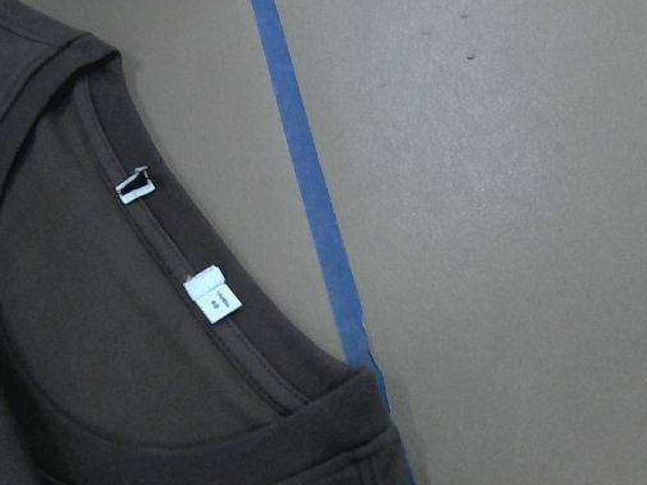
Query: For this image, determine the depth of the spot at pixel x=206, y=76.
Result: Around 24.2 centimeters.
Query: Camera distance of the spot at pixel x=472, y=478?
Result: Around 18.0 centimeters.
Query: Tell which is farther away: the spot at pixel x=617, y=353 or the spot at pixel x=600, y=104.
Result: The spot at pixel x=600, y=104.
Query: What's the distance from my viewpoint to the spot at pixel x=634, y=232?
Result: Around 20.3 centimeters.
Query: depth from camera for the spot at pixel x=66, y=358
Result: Around 20.4 centimeters.
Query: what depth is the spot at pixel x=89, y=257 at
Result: Around 21.7 centimeters.
